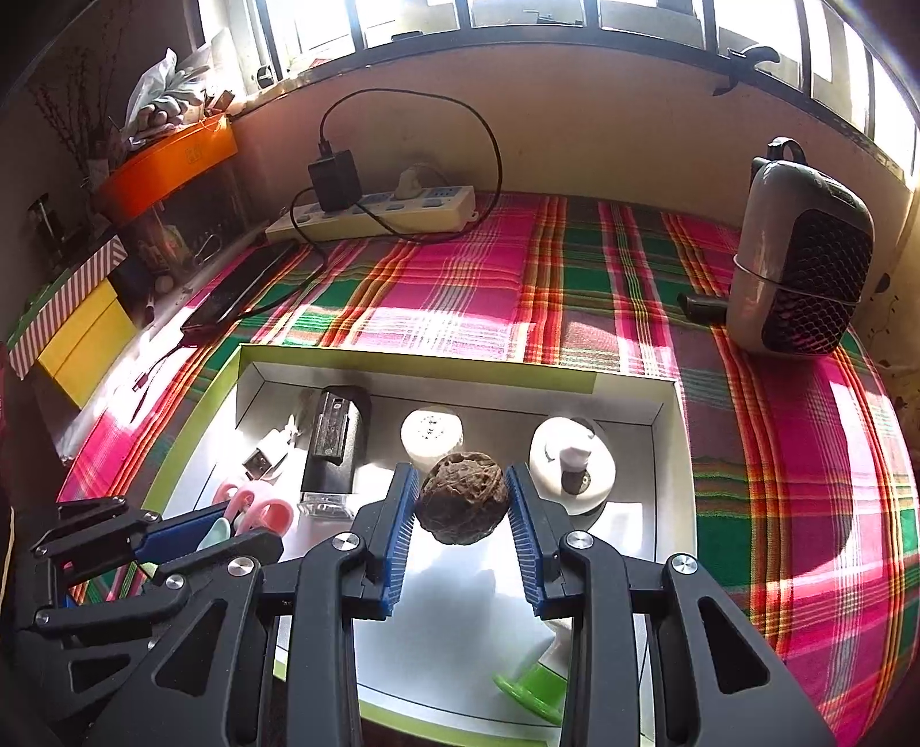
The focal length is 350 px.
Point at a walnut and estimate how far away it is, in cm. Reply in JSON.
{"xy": [461, 504], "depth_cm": 10.2}
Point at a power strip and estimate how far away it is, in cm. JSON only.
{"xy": [442, 208], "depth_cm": 30.7}
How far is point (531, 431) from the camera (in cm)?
16.4
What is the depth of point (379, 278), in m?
0.279
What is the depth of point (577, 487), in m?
0.128
